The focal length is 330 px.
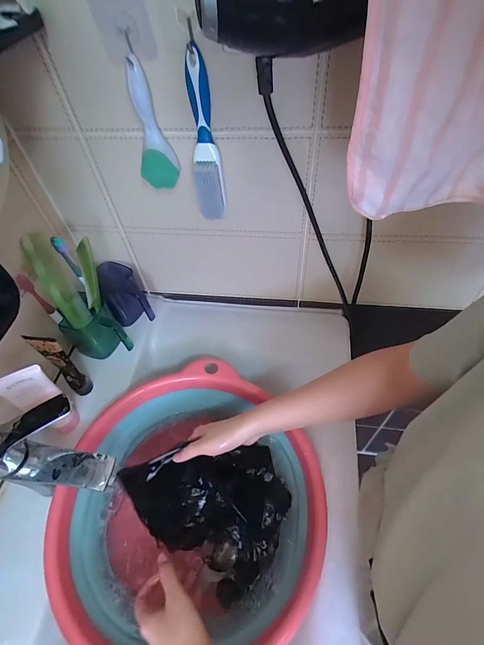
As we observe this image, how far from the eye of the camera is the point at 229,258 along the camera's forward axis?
1.884 feet

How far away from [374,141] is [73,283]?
0.500 m

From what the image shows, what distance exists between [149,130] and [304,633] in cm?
61.5

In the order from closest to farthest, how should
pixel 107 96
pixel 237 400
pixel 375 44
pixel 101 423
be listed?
pixel 375 44, pixel 107 96, pixel 101 423, pixel 237 400

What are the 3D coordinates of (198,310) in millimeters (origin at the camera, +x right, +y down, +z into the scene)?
(-88, -24, 670)

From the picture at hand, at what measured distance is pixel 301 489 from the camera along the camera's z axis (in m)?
0.473

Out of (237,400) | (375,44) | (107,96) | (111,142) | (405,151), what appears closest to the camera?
(375,44)

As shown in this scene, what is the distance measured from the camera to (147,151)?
0.409 m

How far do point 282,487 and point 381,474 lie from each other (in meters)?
0.140

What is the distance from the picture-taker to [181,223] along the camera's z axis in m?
0.527

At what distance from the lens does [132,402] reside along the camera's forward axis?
0.514m

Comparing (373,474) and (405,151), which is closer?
(405,151)

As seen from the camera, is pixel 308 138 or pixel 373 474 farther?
pixel 373 474

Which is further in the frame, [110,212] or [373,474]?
[110,212]

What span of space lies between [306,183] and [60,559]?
0.572 m

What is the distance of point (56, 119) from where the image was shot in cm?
42.2

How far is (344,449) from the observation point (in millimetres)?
553

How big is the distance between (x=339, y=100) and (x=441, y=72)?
0.189 meters

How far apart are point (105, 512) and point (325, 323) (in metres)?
0.477

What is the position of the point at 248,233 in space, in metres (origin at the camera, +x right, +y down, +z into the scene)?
(0.010, -0.141, 0.521)

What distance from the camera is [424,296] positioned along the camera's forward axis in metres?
0.582

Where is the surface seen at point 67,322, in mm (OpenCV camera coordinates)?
(-288, 0, 545)

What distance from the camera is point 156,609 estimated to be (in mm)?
362
